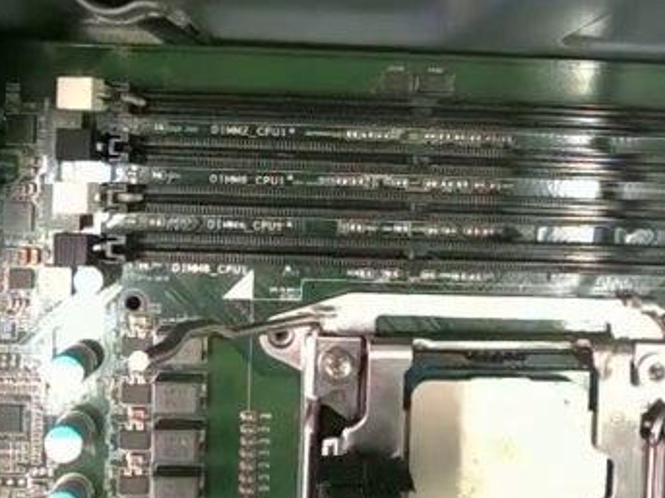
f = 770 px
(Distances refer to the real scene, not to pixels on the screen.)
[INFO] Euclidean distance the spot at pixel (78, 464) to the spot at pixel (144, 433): 1.7 cm
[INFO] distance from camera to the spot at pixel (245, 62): 16.6 cm
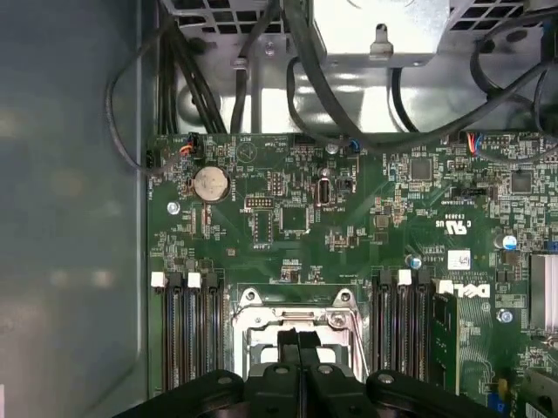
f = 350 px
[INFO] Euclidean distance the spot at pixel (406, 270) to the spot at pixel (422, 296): 2.5 cm
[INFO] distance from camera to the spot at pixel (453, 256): 20.3 cm
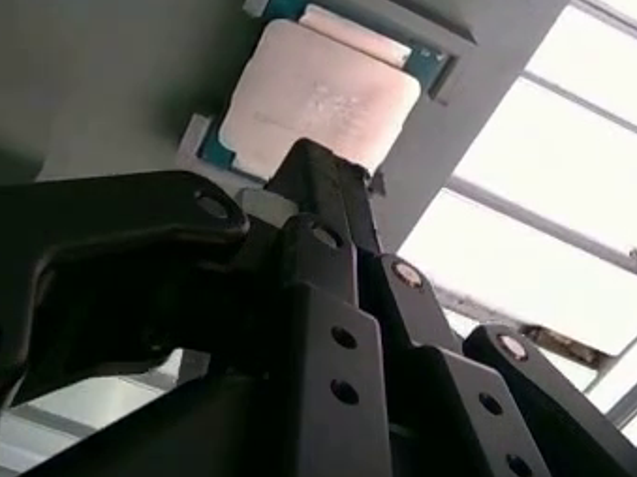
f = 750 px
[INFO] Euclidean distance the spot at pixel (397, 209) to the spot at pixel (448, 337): 10.9 cm
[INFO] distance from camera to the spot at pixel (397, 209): 22.3 cm
